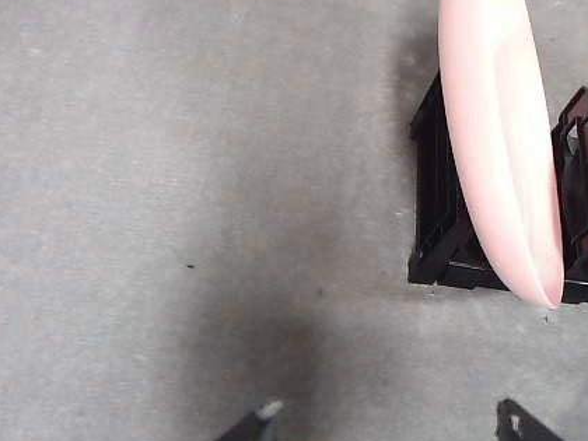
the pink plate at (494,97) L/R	Right.
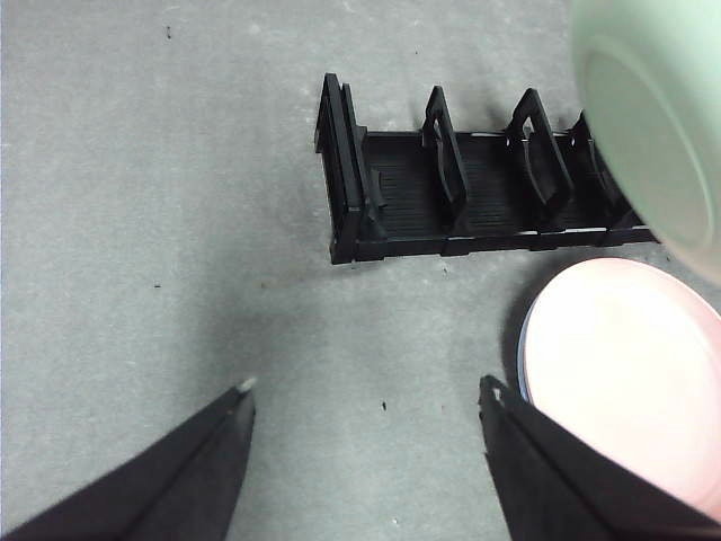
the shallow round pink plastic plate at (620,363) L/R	Right.
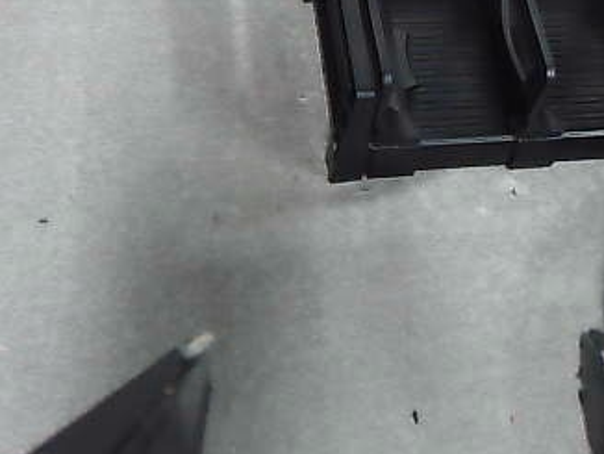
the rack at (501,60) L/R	Right.
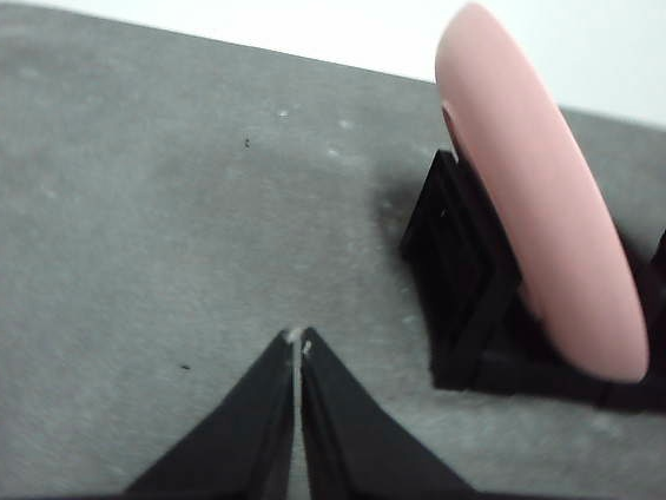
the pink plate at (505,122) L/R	Right.
